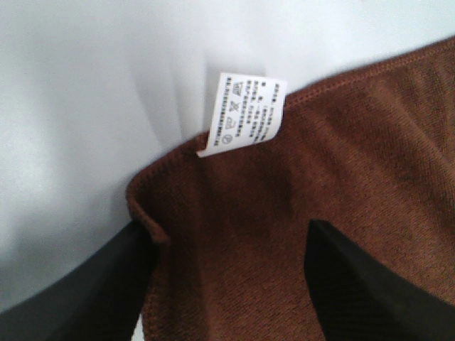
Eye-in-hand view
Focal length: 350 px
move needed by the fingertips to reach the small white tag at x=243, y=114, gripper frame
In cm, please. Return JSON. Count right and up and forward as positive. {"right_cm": 0.6, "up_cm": 4.5, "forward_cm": 0.8}
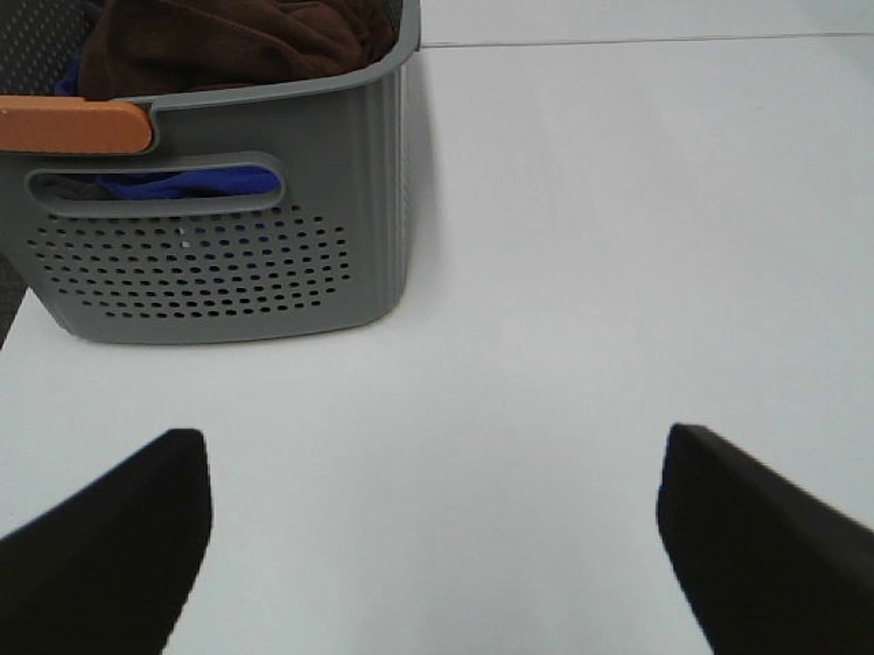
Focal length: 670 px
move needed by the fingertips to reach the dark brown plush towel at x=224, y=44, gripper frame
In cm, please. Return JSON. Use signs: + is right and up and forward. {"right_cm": -13.0, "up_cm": 7.0, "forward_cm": 36.6}
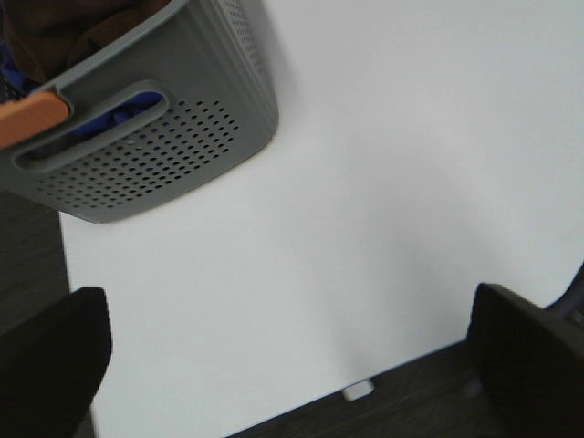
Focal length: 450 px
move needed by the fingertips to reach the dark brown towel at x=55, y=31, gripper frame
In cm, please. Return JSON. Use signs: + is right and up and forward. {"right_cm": -20.9, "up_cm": 6.8, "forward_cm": 34.3}
